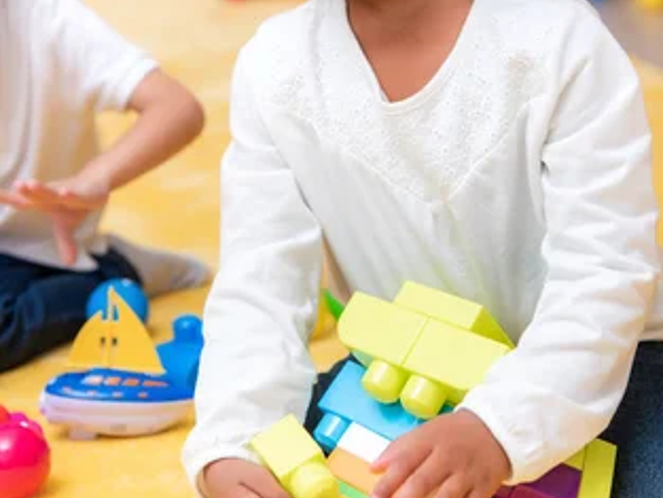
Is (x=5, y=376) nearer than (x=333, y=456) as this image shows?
No

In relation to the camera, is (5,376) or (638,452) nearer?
(638,452)

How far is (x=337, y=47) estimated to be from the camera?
1004mm

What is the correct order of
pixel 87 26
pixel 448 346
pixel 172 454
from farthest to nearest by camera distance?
pixel 87 26, pixel 172 454, pixel 448 346

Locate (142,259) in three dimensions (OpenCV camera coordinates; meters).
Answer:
(-0.20, 0.01, 1.51)

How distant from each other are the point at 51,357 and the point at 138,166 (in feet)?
0.70

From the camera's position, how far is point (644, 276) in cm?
91

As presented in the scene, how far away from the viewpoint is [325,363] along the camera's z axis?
1316 millimetres

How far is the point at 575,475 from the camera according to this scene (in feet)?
3.01

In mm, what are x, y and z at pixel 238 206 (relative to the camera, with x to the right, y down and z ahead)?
(-66, -30, 1020)

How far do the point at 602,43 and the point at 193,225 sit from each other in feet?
2.86

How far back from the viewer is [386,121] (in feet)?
3.20

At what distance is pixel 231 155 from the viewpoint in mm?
1039

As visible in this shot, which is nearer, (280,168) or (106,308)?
(280,168)

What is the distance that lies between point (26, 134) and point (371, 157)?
54 cm

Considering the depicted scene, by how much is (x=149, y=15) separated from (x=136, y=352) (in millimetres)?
1942

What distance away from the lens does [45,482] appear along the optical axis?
1118 mm

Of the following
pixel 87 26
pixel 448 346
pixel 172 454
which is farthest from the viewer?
pixel 87 26

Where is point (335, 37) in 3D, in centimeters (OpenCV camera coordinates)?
(0, -15, 101)

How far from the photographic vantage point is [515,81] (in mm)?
945

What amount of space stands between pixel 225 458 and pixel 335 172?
0.22 m

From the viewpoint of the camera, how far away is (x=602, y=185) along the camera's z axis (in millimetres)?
913

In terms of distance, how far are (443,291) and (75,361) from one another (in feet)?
1.30
